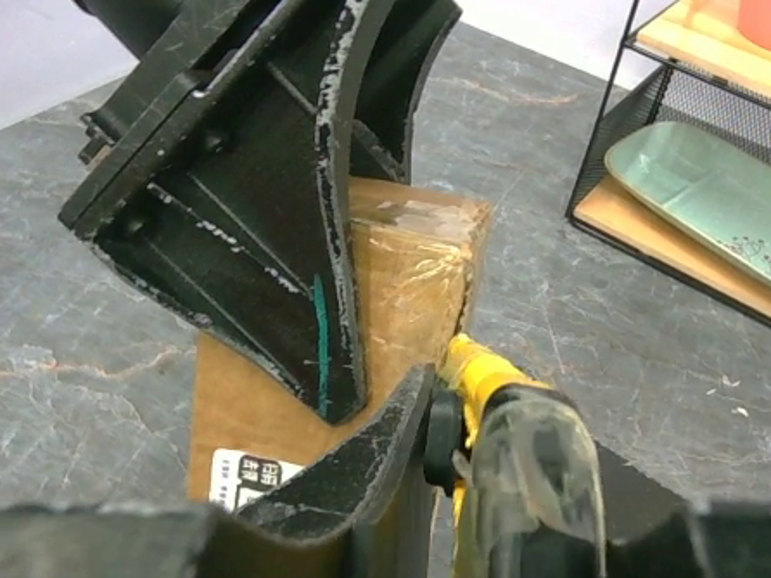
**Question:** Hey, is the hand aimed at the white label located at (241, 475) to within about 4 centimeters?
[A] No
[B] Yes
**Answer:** A

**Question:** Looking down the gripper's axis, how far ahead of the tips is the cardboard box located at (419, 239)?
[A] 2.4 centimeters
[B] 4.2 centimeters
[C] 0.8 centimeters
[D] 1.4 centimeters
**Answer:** B

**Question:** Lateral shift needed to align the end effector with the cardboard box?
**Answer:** left 1.4 centimeters

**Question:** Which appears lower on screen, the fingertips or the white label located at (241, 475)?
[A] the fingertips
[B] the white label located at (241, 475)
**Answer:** B

